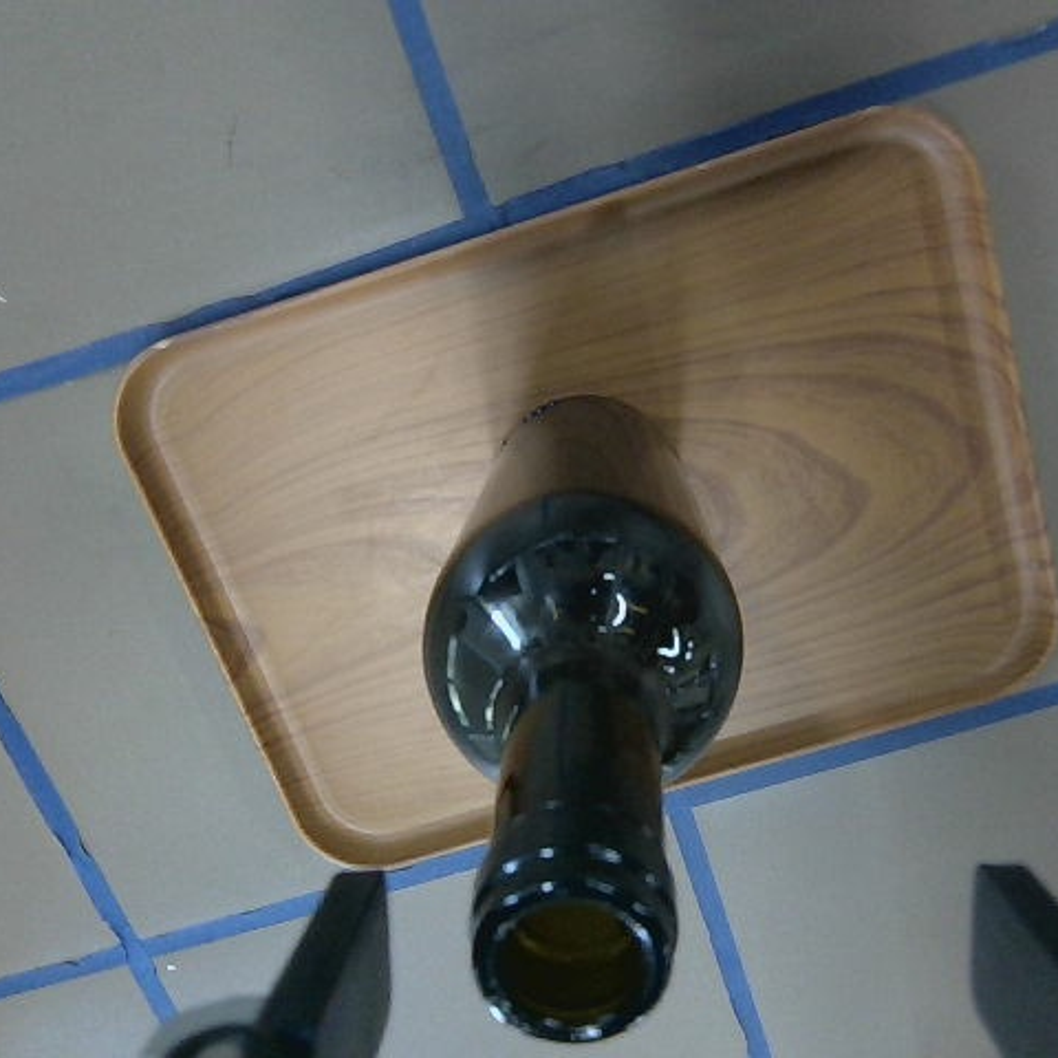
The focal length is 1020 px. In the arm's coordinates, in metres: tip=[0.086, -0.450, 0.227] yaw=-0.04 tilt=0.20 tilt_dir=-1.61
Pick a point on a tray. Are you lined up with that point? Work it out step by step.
Tray: at (787, 298)
Spot straight below the gripper: (673, 898)
Gap right in the image: about 0.057 m
Gap up in the image: about 0.074 m
Image right, in the arm's axes = (cos(yaw), sin(yaw)) = (cos(-0.04), sin(-0.04)) = (0.999, -0.040)
Image up, in the arm's axes = (-sin(yaw), cos(yaw)) = (0.040, 0.999)
Move = gap right * image right + gap up * image up = 0.057 * (0.999, -0.040) + 0.074 * (0.040, 0.999) = (0.060, 0.072) m
Target = tip + move = (0.086, -0.450) + (0.060, 0.072) = (0.146, -0.378) m
Distance to move = sqrt(0.060^2 + 0.072^2) = 0.094 m
Lined up (within 0.02 m)? 0.094 >= 0.02, so no
